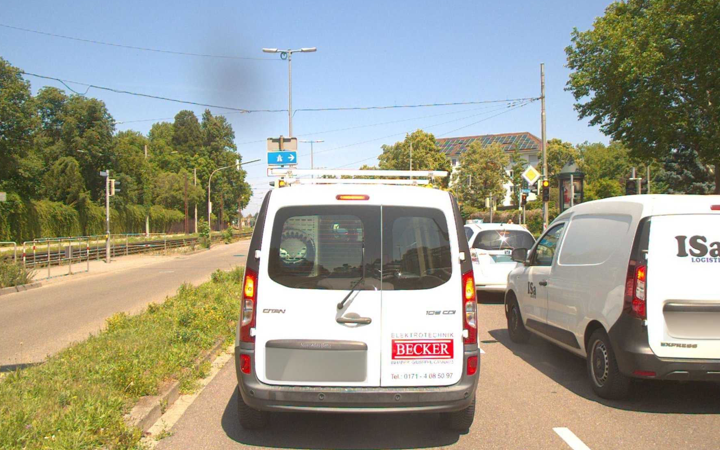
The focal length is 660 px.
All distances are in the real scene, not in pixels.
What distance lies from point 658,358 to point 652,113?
38479 millimetres

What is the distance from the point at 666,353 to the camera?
542 centimetres

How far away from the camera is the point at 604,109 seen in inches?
1652

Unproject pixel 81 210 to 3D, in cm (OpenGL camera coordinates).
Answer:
(-2380, 122, -5610)

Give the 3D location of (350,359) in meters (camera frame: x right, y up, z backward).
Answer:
(-0.06, -0.83, -4.28)

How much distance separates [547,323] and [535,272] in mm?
701

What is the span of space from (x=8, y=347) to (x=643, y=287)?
292 inches

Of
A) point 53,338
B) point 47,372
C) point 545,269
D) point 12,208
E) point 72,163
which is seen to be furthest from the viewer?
point 72,163

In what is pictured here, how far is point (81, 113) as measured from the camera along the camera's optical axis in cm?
6483

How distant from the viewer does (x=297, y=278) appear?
4.45 metres

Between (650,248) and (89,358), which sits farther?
(89,358)

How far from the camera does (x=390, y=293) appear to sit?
4407mm

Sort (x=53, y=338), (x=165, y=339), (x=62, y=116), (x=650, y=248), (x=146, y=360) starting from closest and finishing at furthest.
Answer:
1. (x=650, y=248)
2. (x=146, y=360)
3. (x=165, y=339)
4. (x=53, y=338)
5. (x=62, y=116)

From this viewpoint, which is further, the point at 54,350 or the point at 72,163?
the point at 72,163

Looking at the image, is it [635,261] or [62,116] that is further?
[62,116]

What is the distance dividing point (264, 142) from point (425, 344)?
22.7m

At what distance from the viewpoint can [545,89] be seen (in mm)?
40640

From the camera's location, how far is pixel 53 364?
6.33m

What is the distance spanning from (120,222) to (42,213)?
1932 cm

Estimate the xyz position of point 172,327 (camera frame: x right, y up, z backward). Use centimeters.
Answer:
(-248, -129, -870)

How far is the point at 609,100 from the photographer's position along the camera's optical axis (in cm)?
4114

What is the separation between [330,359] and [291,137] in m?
24.7

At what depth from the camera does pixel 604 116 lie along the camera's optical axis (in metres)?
41.7
